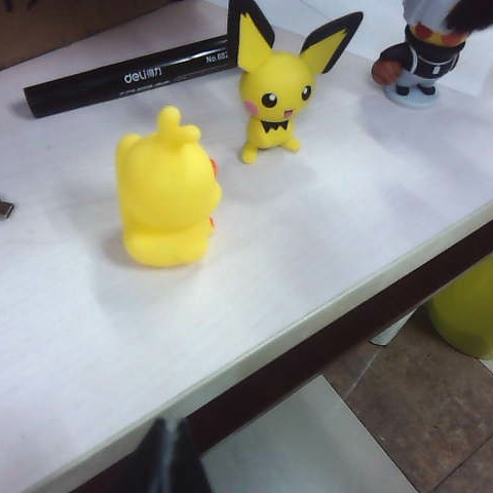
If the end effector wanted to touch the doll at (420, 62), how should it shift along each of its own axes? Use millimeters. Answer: right by 111; up by 46; forward by 193
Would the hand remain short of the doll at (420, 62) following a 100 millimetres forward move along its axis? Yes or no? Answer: yes
